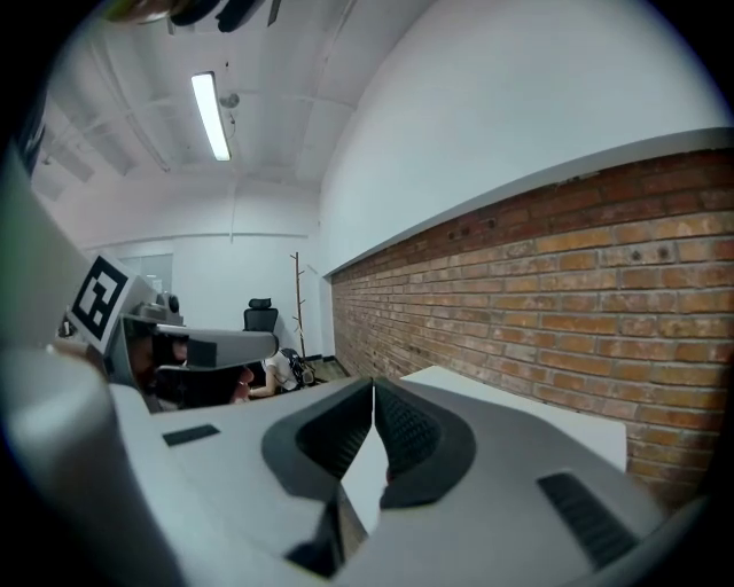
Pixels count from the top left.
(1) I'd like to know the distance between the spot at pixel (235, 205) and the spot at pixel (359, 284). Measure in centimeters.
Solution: They're about 257.3 cm apart.
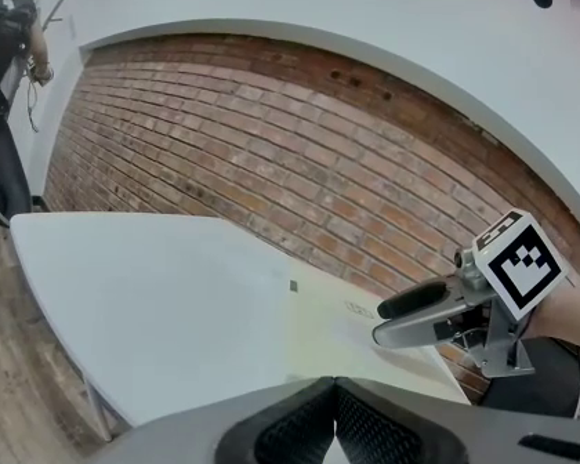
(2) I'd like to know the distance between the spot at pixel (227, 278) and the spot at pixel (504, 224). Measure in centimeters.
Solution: They're about 38.9 cm apart.
